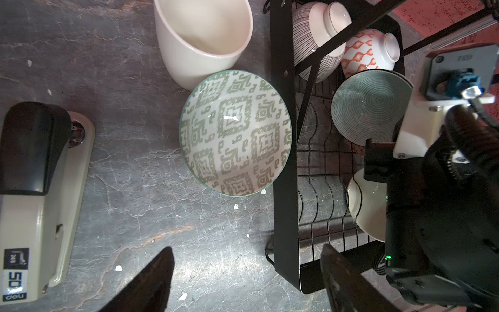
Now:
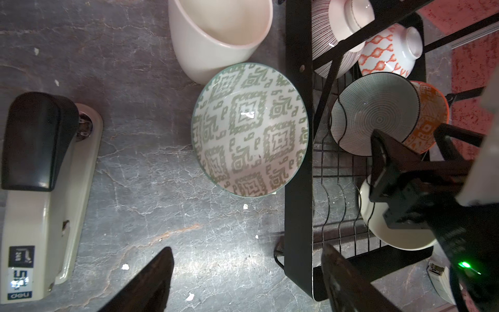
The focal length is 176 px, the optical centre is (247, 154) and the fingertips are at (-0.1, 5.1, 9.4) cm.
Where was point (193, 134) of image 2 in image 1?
[181, 138]
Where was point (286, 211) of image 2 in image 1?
[274, 209]
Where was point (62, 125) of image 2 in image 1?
[55, 131]
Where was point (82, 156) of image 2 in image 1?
[75, 161]
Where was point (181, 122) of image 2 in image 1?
[171, 127]
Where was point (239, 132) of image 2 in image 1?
[227, 135]
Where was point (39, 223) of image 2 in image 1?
[33, 226]
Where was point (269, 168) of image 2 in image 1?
[256, 168]
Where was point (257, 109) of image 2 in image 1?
[243, 112]
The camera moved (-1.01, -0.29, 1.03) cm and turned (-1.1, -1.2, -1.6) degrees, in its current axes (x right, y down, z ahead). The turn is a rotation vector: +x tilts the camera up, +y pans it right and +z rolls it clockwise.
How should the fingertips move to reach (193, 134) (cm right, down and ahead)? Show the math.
In image 1: (181, 138)
Lens distortion: small
Corrected for the turn = (181, 138) rotated by (1.1, 1.2, 1.6) degrees = (186, 133)
Disparity in x = 186 - 193 = -7 px, too small to triangulate
Depth by eye ≈ 14.9 cm
Right of the camera = (x - centre x) · depth / focal length = (193 - 247) · 14.9 / 176 = -4.6 cm
Down from the camera = (y - centre y) · depth / focal length = (134 - 154) · 14.9 / 176 = -1.7 cm
Offset = (right, down, depth) - fingertips = (-4.6, -1.7, 14.9) - (-0.1, 5.1, 9.4) = (-4.5, -6.8, 5.5) cm
If I closed now, would that point be between the fingertips? no
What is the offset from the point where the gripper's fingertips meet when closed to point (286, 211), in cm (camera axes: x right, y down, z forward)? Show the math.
In image 1: (274, 209)
Lens distortion: small, but non-square pixels can throw off triangulation
Depth by eye ≈ 23.2 cm
Right of the camera ≈ 5.1 cm
Down from the camera ≈ 7.0 cm
Offset = (right, down, depth) - fingertips = (5.1, 7.0, 23.2) - (-0.1, 5.1, 9.4) = (5.2, 1.9, 13.8) cm
If I closed now, would that point be between the fingertips? no
